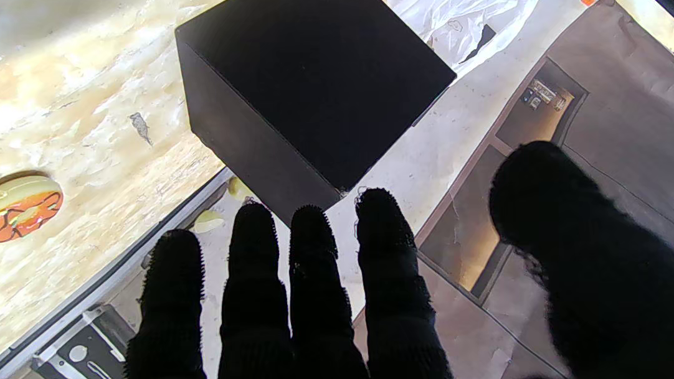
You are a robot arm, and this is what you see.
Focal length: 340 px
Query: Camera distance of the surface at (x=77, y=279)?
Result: 0.408 meters
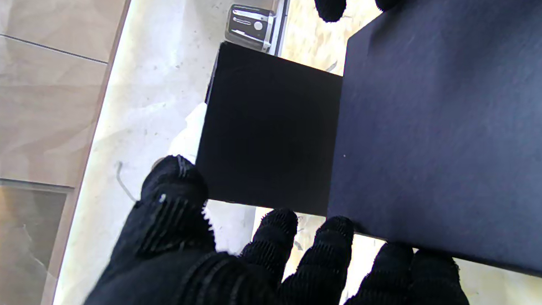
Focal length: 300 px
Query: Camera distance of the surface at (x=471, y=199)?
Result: 0.104 meters
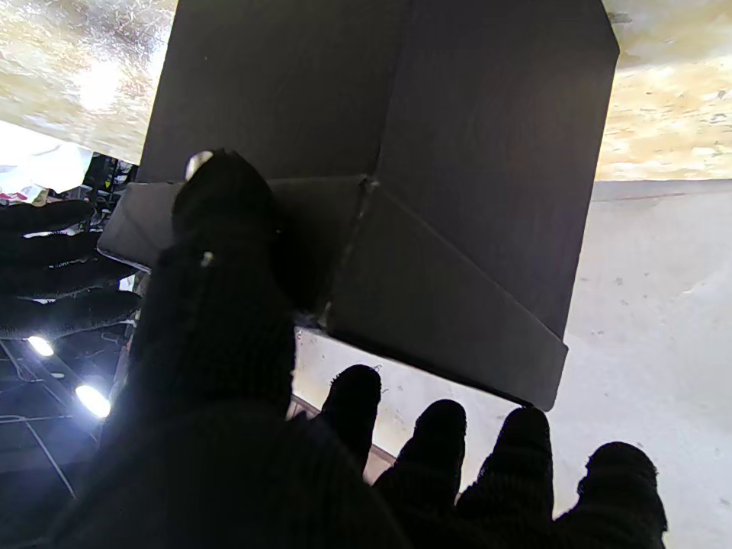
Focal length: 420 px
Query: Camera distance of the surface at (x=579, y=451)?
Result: 0.329 meters
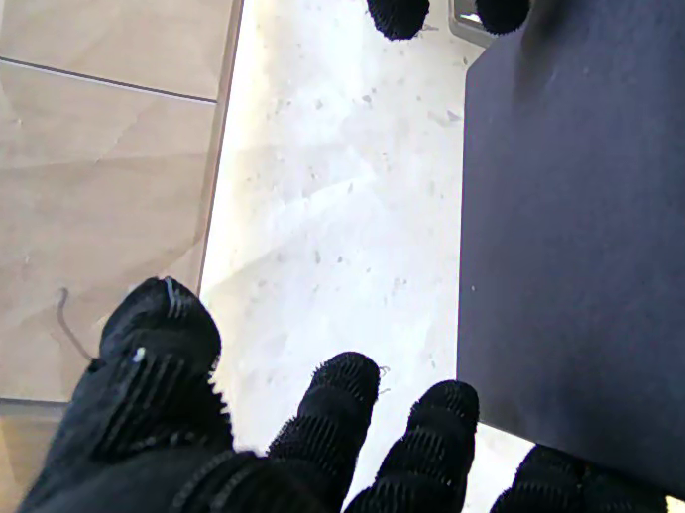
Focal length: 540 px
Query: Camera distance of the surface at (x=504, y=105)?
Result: 0.165 meters
